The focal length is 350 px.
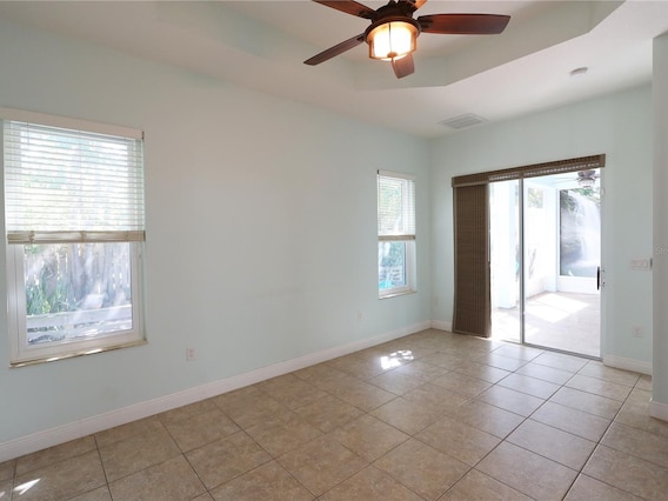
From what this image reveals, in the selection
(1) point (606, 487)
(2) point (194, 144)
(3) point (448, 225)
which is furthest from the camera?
(3) point (448, 225)

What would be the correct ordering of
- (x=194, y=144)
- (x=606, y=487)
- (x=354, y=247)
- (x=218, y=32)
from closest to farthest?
(x=606, y=487), (x=218, y=32), (x=194, y=144), (x=354, y=247)

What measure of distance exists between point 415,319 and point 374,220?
1.66 meters

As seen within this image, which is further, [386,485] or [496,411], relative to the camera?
[496,411]

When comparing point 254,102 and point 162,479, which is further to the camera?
point 254,102

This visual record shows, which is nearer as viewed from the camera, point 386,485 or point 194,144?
point 386,485

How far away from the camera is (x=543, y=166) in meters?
4.17

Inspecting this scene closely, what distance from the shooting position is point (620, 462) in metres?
2.17

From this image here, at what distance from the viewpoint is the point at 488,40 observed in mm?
3007

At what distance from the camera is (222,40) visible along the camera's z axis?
2.50 metres

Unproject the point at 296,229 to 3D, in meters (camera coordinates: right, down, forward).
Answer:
(-0.40, -0.22, 3.67)

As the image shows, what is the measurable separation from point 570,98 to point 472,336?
3.05 m

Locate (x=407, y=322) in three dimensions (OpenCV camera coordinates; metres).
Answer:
(1.04, 1.03, 4.96)

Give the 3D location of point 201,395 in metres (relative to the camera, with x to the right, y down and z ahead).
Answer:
(-1.17, 1.27, 2.98)

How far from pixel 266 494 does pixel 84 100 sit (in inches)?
113

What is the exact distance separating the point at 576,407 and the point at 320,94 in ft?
11.7

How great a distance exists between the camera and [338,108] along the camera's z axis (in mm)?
3881

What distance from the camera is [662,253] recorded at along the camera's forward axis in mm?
2665

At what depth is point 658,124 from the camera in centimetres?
265

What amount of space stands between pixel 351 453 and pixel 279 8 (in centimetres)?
317

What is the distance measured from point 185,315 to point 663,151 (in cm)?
392

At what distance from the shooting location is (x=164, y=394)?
2.79m

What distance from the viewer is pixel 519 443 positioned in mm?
2359
